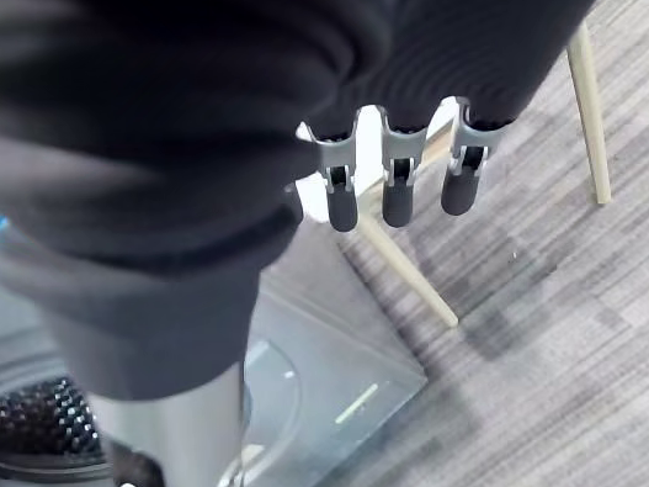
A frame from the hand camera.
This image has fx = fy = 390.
The depth of the spot at (546,451) is 51.4 cm.
Straight-line distance, the spot at (435,64) to the spot at (306,448): 60.2 cm.
Between the spot at (446,265) and the spot at (435,64), the lens is nearest to the spot at (435,64).
The camera is separated from the spot at (573,403) by 52.2 cm.
Measured point to point, the spot at (297,73) and the spot at (546,451) are 63.6 cm apart.
